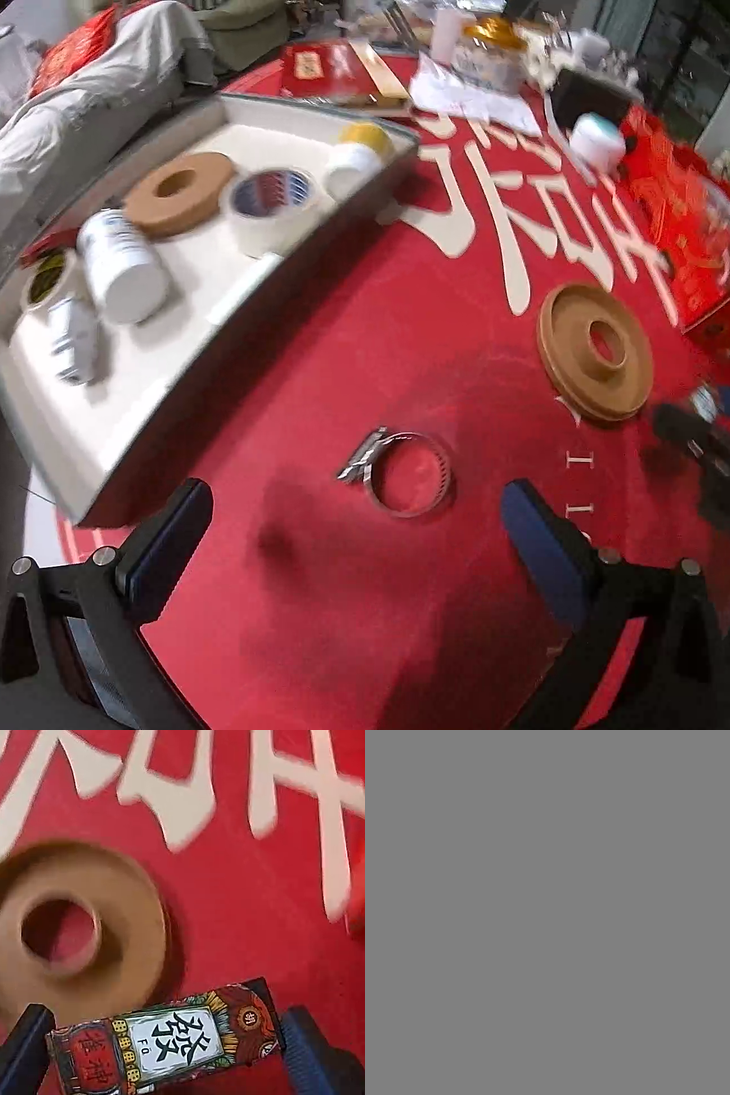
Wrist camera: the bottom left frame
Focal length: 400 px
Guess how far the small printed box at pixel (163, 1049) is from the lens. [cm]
10cm

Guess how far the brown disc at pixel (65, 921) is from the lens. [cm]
16cm

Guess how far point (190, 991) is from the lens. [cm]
16cm

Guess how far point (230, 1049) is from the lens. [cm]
11cm

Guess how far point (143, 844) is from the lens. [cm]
18cm

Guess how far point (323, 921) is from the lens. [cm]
17cm

